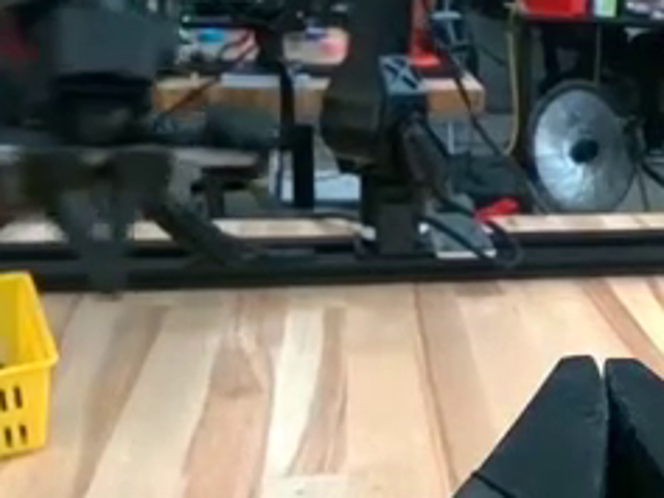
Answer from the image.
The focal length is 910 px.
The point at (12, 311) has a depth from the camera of 25.6 inches.
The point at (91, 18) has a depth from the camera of 19.3 inches.
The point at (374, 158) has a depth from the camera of 28.7 inches.
